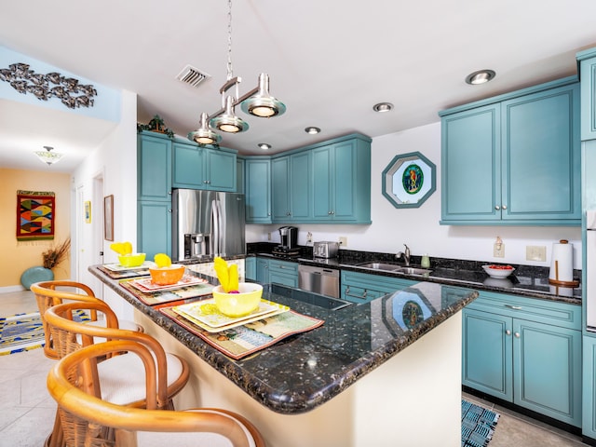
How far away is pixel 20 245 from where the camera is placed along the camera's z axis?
5.53m

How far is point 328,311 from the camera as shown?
41.2 inches

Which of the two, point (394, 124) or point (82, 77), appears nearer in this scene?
point (82, 77)

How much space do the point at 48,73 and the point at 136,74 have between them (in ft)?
2.48

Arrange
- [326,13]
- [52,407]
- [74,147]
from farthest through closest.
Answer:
[74,147] > [52,407] > [326,13]

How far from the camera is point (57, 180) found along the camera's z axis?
5.88m

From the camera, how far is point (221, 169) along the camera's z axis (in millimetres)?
3879

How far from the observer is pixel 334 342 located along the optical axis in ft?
2.50

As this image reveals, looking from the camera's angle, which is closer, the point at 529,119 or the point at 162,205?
the point at 529,119

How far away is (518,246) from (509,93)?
1.28m

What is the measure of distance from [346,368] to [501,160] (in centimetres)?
249

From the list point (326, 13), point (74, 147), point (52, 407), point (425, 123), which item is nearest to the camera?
point (326, 13)

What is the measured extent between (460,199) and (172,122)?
3242 millimetres

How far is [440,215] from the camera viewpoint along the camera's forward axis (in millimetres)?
2955

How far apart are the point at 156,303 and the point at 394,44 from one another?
2004 millimetres

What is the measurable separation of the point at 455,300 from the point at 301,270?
2446 millimetres

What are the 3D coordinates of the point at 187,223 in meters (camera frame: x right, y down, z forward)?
(-1.29, -0.01, 3.39)

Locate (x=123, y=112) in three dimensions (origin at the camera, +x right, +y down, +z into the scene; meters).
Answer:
(-1.65, -1.05, 2.76)

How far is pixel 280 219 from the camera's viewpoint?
431cm

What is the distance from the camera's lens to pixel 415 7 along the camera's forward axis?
156 centimetres

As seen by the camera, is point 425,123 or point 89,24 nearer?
point 89,24

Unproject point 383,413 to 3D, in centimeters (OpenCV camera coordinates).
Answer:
(25, 56, 86)

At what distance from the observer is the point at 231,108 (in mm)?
1502
